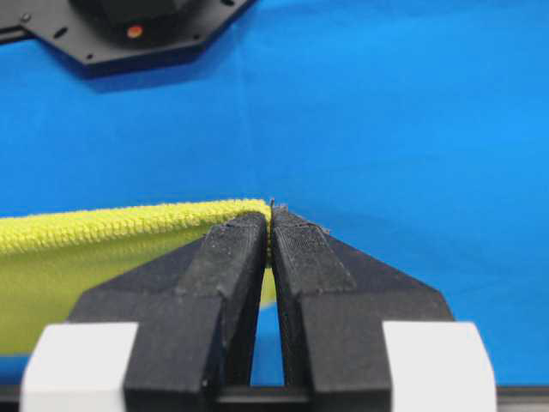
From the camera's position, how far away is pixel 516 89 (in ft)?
0.922

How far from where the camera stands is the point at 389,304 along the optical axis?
0.292 feet

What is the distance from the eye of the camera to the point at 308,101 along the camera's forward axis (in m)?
0.293

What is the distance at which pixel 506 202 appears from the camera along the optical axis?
0.799 feet

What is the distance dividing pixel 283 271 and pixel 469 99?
20.5 cm

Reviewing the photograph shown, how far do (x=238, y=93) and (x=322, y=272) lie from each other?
21.4 cm

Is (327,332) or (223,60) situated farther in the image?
(223,60)

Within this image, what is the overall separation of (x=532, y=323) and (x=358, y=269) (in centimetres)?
14.9

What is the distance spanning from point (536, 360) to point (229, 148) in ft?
0.556

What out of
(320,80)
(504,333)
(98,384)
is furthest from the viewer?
(320,80)

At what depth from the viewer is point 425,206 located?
247mm

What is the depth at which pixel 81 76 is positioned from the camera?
0.325m

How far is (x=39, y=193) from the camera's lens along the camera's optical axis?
0.284 metres

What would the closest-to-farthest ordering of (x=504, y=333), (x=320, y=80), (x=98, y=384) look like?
(x=98, y=384) < (x=504, y=333) < (x=320, y=80)

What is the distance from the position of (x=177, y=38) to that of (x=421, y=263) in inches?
7.52

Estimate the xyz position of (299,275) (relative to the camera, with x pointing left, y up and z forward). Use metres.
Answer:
(-0.007, -0.014, 0.102)

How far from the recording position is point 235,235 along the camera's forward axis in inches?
5.03

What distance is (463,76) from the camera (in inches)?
11.39

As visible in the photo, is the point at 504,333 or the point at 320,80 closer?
the point at 504,333

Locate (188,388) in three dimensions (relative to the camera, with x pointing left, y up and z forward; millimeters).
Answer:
(10, -23, 69)

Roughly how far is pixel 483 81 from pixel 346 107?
7.3 cm

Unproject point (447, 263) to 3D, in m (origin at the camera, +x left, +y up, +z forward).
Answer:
(-0.077, -0.026, 0.231)
